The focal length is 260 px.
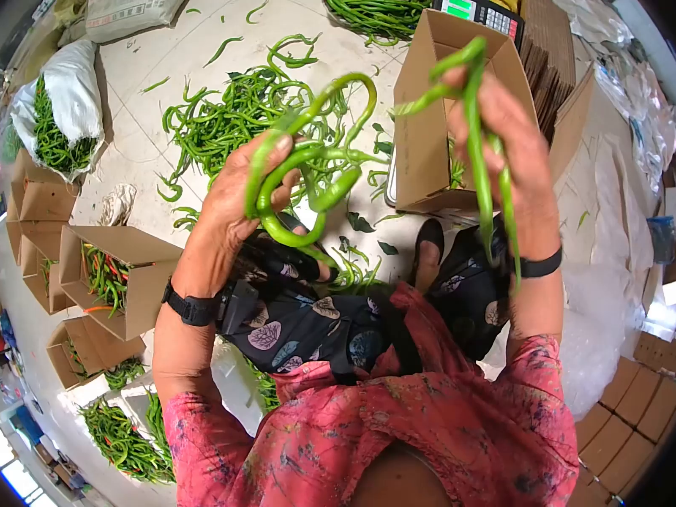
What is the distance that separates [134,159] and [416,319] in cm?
107.4

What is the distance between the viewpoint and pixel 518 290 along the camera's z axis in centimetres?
25.4

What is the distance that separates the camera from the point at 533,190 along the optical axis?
0.548 feet

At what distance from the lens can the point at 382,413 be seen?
209 millimetres

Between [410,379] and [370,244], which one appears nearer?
[410,379]

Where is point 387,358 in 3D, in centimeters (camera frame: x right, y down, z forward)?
(7.4, 15.7, 36.0)

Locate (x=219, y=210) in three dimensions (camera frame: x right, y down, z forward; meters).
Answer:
(-0.112, -0.040, 0.225)

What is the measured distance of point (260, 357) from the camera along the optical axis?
39.6 cm

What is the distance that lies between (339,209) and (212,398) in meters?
0.580

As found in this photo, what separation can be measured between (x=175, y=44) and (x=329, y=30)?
2.289ft

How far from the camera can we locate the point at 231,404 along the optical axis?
55.7 centimetres

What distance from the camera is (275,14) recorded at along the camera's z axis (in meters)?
0.666

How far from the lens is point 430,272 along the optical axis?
0.648m

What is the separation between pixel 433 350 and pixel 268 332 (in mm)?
259

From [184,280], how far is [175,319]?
49 millimetres

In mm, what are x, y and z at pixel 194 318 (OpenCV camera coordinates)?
(-154, 73, 245)

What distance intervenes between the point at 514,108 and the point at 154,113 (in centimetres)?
110.4

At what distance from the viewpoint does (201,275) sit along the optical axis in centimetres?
24.3

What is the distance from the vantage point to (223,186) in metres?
0.225

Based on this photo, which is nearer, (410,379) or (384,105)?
(410,379)
